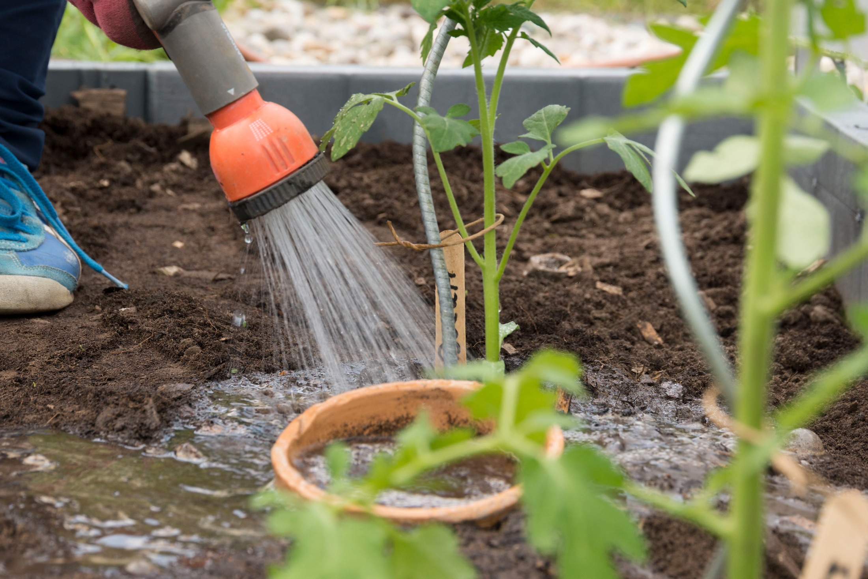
Please report the distance between the lens and the metal rebar stake at pixel column 429, row 201. Use millimeters. Number only. -> 790
How big is the terracotta pot rim along its longest side? Use millimeters. Number only. -> 163
